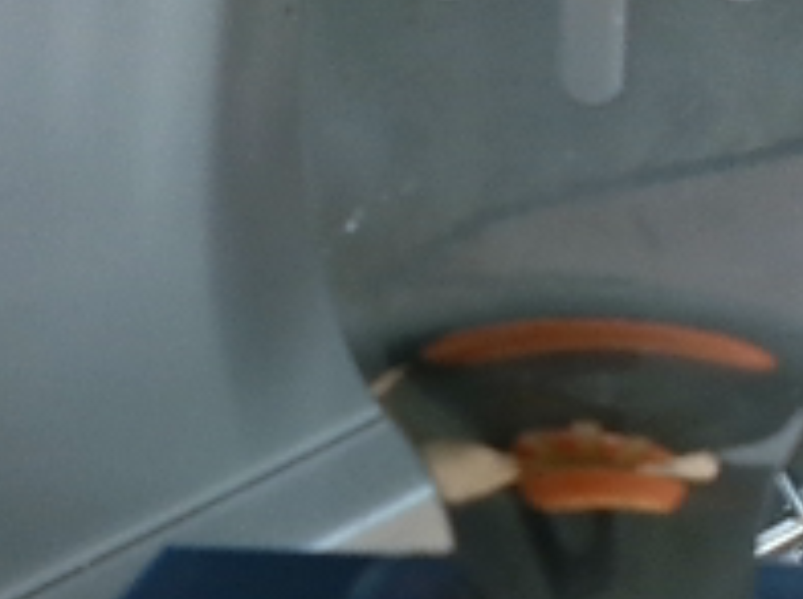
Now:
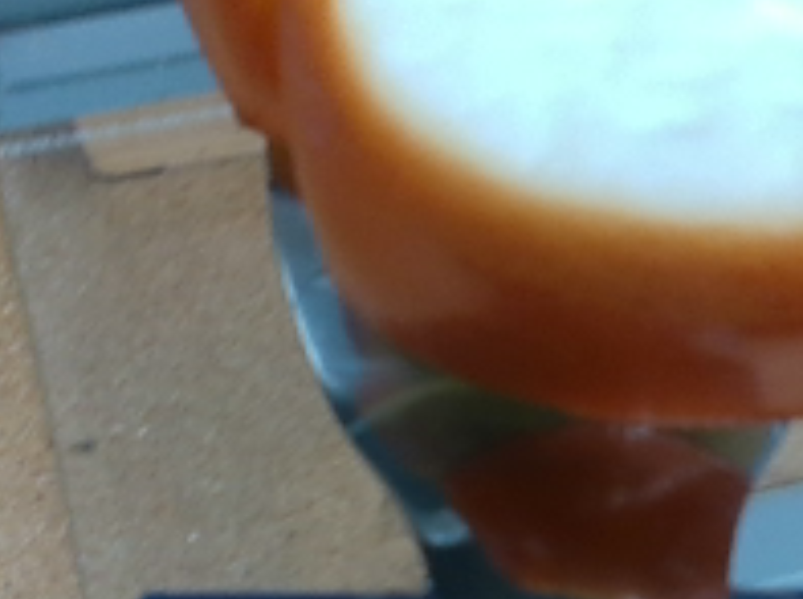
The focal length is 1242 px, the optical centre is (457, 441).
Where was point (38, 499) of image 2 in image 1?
out of view
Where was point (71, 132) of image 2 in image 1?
out of view
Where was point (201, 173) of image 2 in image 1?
out of view
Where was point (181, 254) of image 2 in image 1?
out of view
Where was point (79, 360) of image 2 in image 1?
out of view
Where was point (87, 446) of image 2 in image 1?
out of view
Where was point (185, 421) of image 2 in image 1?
out of view
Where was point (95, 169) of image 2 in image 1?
out of view
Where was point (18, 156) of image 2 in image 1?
out of view
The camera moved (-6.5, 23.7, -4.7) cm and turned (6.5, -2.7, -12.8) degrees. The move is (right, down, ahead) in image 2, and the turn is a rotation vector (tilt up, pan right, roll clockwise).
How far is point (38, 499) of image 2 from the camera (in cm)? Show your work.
Match in image 1: out of view, so can't triangulate
Depth by eye ≈ 34.1 cm
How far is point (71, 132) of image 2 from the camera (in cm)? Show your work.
Match in image 1: out of view, so can't triangulate
Depth by eye ≈ 34.2 cm
